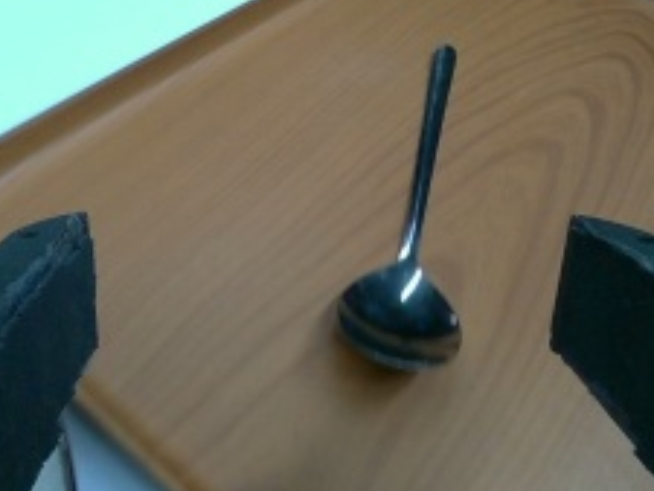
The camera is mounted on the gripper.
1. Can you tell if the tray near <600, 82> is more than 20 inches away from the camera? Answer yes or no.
no
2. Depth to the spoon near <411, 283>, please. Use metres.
0.187 metres from the camera.
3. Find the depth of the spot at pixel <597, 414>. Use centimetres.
19.8 centimetres, roughly.
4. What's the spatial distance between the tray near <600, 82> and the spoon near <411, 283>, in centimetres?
My estimate is 18.7 centimetres.
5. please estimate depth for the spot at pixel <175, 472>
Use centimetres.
The depth is 16.2 centimetres.
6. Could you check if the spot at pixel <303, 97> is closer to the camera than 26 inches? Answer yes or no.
yes
